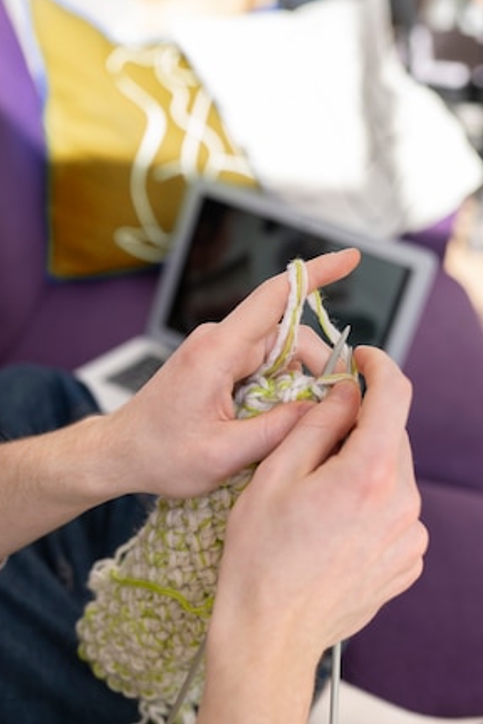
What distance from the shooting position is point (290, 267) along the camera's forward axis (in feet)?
1.82

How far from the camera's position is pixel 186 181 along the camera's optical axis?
5.06 feet

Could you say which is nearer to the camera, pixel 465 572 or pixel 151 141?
pixel 465 572

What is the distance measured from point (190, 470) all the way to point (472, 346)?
1.03 metres

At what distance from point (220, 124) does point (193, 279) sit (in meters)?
0.35

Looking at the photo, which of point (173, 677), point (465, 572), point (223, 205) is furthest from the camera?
point (223, 205)

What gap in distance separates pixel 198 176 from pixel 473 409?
22.7 inches

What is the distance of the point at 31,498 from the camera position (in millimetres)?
617

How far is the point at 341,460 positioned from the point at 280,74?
4.31 ft

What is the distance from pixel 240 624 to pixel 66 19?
1299 mm

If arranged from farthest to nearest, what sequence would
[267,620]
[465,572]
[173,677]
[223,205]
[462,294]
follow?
[462,294]
[223,205]
[465,572]
[173,677]
[267,620]

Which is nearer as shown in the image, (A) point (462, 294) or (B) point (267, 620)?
(B) point (267, 620)

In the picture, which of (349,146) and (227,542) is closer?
(227,542)

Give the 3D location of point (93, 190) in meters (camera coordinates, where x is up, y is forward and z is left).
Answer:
(0.27, 1.51, 0.24)

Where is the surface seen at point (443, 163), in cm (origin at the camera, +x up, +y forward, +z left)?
(38, 181, -38)

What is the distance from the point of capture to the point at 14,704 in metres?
0.81

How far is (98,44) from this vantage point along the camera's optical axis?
1563 mm

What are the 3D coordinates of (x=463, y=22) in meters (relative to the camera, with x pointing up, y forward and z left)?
(1.20, 3.39, -0.79)

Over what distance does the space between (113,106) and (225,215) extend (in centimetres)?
30

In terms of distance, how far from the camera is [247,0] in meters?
4.08

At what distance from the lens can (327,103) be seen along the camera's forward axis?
1691mm

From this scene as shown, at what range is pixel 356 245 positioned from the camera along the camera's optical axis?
1.22 meters

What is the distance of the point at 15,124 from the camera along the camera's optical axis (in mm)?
1451
